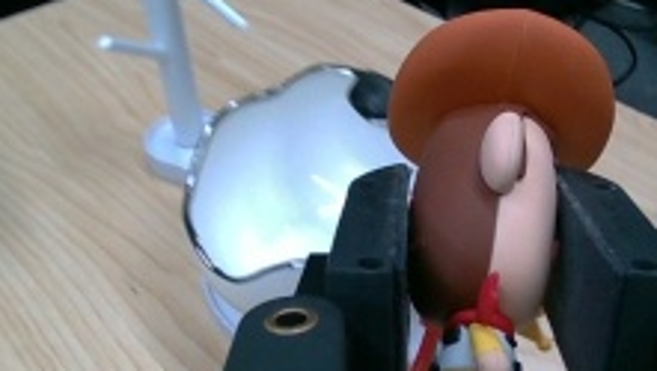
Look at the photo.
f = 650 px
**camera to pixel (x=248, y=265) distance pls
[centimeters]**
About 32.4 centimeters

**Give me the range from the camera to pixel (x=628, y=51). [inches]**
About 63.8 inches

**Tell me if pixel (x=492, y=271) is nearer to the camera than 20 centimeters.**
Yes

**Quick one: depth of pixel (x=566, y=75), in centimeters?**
About 10.2 centimeters

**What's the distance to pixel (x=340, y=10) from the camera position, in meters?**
About 0.594 meters

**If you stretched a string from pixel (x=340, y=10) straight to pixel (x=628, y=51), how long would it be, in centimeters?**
About 130.7 centimeters

